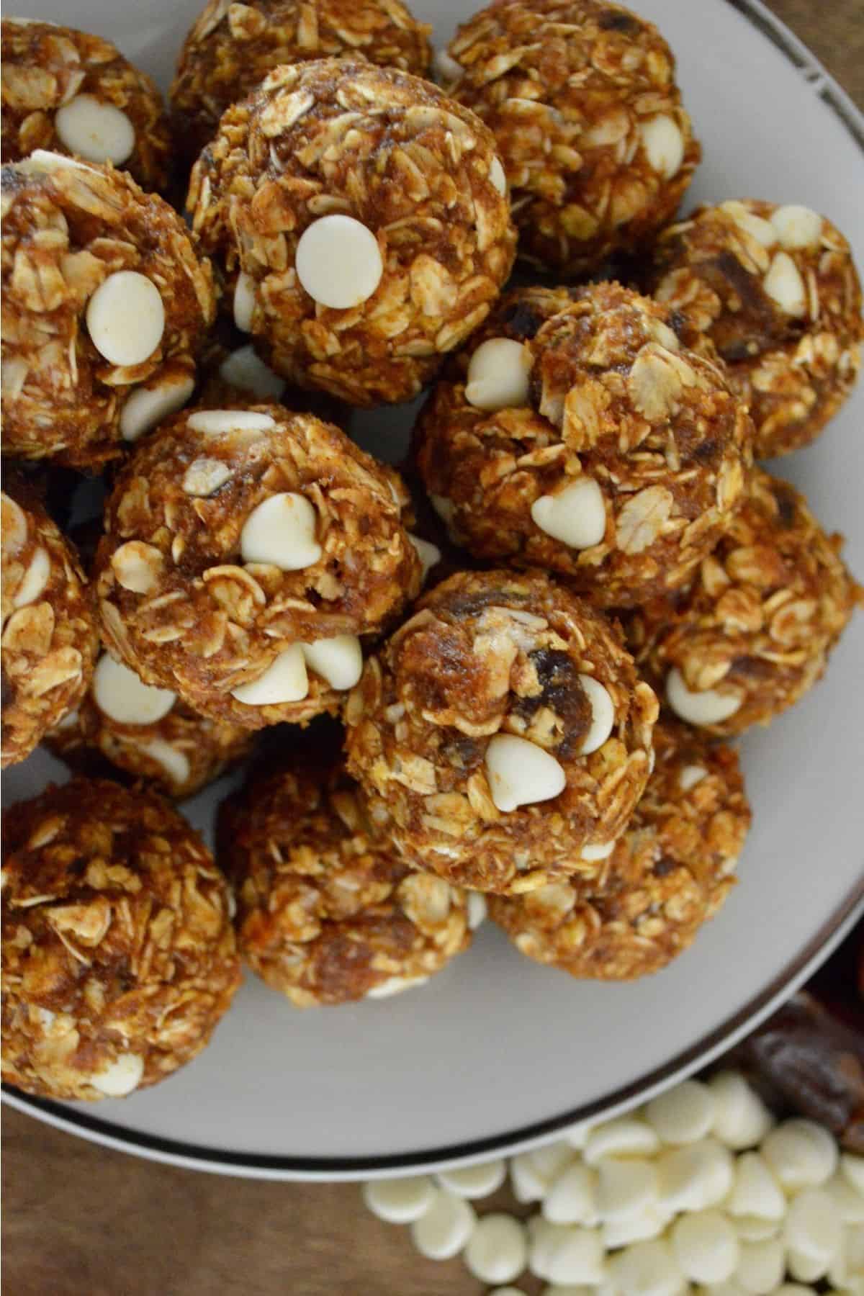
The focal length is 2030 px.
Question: Is pixel [47, 882] further back in the scene than pixel [32, 271]?
Answer: Yep.

Question: I want the one farther from the camera, the white chocolate chip at [126, 317] or pixel [581, 159].
Answer: Pixel [581, 159].

Question: I need to know if the round ball of oats at [354, 225] is closer than 30 centimeters to the camera.
Answer: Yep.

